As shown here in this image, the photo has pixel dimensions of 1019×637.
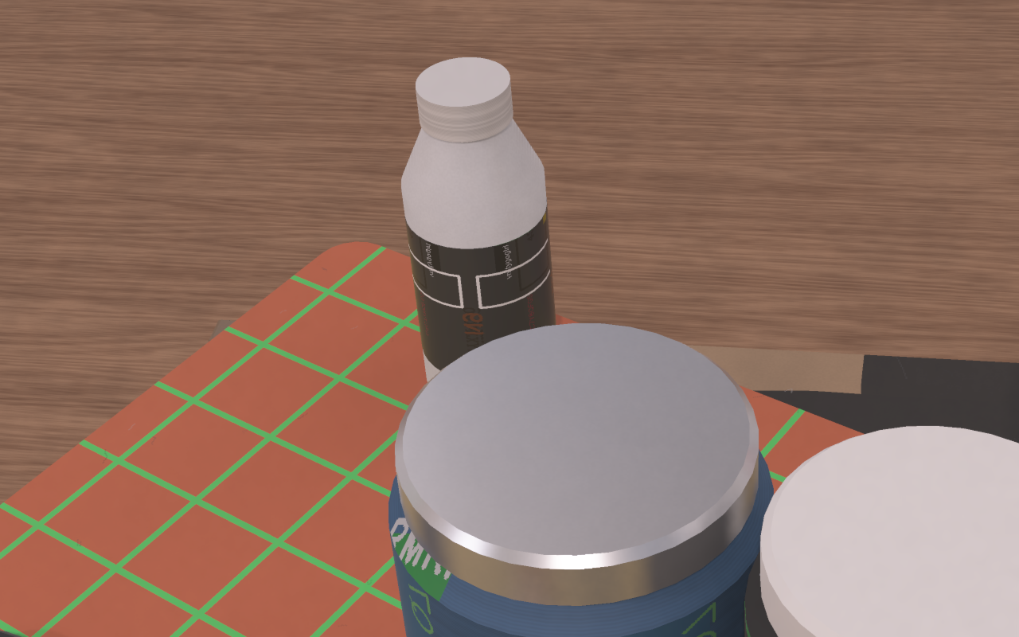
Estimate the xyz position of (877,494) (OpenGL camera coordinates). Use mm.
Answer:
(75, -36, -377)

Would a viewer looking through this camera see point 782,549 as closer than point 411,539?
Yes

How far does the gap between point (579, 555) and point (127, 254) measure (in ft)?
5.76

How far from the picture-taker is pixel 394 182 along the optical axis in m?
2.15

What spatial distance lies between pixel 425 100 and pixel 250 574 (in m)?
0.16

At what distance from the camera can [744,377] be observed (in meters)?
0.64

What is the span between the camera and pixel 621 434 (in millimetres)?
414

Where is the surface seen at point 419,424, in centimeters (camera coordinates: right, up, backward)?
(-2.1, -2.4, -42.2)

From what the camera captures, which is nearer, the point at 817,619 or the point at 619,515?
the point at 817,619

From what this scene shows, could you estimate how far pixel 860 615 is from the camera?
13.85 inches

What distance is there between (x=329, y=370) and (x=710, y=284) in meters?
1.32

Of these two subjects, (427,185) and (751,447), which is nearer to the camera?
(751,447)

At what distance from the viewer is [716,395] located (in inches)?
16.63

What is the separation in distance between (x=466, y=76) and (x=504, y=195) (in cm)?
3.9

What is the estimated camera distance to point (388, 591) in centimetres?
57.6

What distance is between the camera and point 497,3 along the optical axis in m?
2.47

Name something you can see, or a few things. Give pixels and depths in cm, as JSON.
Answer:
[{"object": "bottle", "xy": [474, 214], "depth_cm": 58.7}]

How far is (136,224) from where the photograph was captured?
6.973ft
